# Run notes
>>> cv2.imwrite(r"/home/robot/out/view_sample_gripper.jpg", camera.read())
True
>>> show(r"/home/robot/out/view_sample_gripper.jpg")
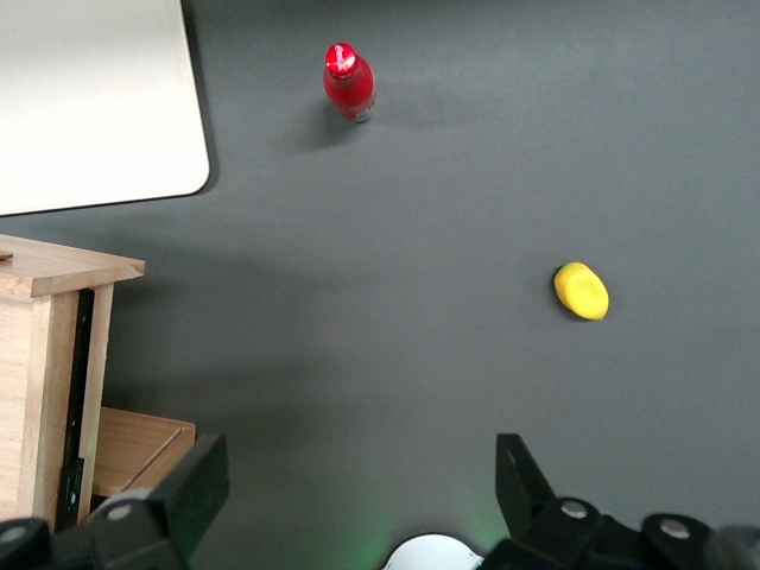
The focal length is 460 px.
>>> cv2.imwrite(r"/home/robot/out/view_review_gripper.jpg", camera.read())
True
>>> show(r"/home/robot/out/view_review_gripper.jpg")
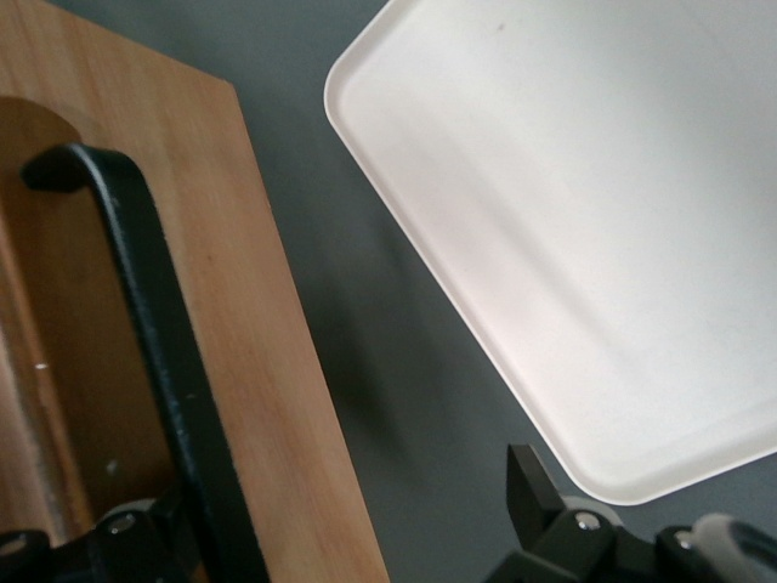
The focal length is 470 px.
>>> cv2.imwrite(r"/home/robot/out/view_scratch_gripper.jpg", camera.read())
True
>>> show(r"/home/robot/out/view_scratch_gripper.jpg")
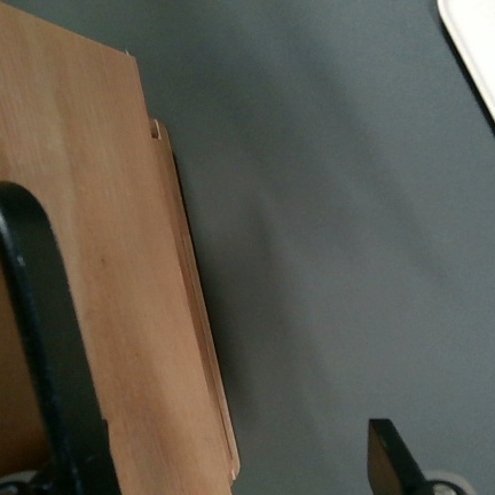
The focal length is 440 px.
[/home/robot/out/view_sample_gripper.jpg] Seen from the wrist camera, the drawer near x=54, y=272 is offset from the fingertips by 24.5 cm left.
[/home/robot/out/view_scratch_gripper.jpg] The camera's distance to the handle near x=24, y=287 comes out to 10.1 cm.
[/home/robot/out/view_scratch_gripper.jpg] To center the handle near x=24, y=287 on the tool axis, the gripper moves 4.4 cm left and 5.7 cm up.
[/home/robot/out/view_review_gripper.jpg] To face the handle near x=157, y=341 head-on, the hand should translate 4.6 cm left and 4.7 cm up.
